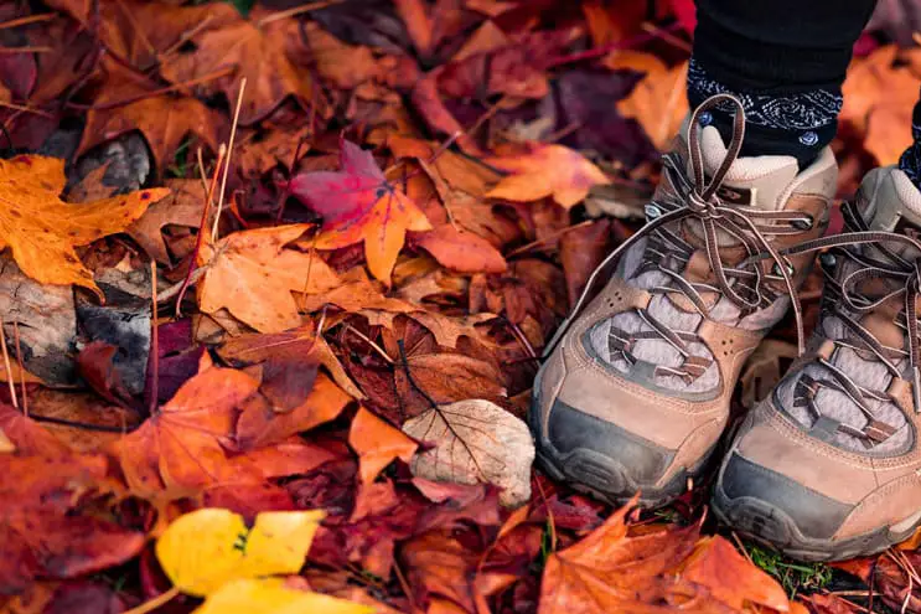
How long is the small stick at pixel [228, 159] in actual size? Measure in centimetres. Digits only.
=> 10.5
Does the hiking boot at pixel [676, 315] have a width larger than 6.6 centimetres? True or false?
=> true
